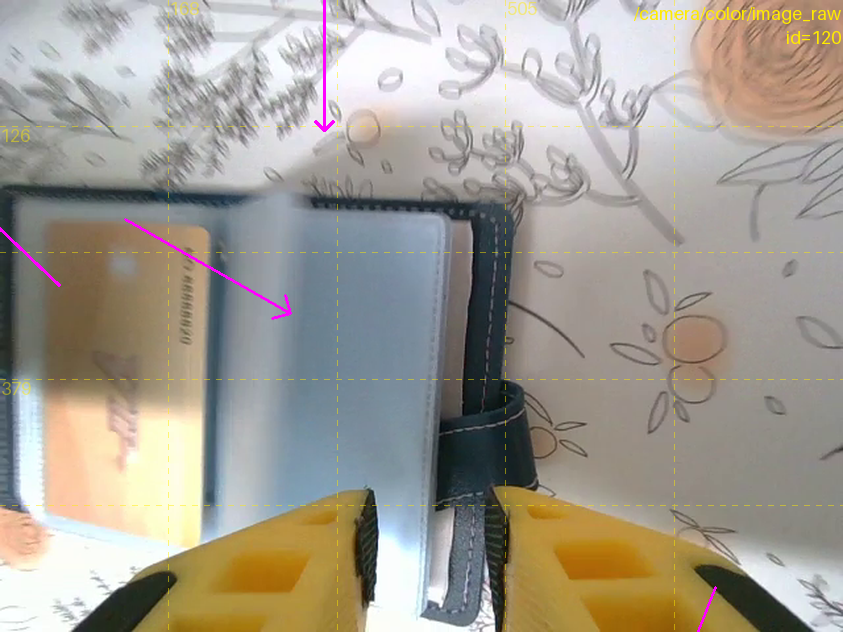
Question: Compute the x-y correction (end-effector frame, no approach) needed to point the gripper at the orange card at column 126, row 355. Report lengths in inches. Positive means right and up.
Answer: [-3.2, 0.1]

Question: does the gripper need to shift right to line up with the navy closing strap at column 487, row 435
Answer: yes

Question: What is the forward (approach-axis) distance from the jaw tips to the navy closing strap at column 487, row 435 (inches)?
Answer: 1.0

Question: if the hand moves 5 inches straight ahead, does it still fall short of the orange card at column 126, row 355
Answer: no

